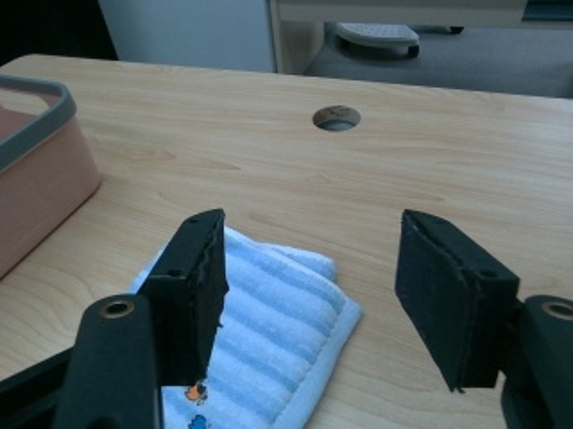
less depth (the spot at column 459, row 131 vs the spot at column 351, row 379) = the spot at column 351, row 379
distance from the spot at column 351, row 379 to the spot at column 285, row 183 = 17 cm
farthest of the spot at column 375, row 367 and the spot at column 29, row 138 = the spot at column 29, row 138
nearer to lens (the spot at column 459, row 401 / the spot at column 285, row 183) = the spot at column 459, row 401
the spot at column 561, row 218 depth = 28 cm
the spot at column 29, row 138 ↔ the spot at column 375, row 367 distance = 28 cm
